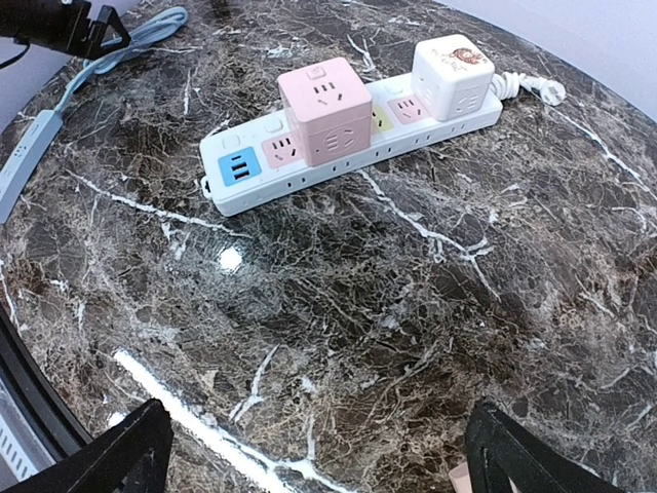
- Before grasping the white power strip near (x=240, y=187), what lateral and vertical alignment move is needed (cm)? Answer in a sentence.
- Pointing the fingers straight at the white power strip near (x=240, y=187) calls for a shift of 6.7 centimetres to the left and 0.8 centimetres up.
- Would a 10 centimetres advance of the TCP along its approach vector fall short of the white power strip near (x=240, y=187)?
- Yes
